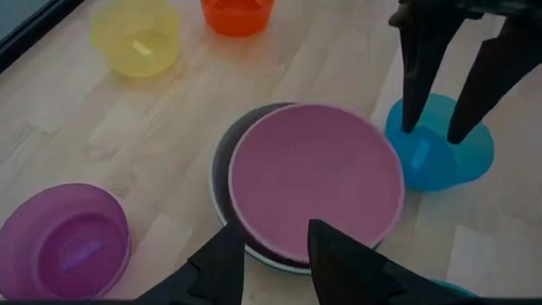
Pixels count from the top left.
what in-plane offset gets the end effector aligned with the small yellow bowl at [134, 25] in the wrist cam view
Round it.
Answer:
Left by 17 cm; up by 11 cm
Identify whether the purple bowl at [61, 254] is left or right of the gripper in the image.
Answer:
Left
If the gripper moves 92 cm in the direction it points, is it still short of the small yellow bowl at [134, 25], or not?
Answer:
No
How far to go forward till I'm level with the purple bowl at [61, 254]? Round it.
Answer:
18 cm
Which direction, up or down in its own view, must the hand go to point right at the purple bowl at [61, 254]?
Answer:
Down
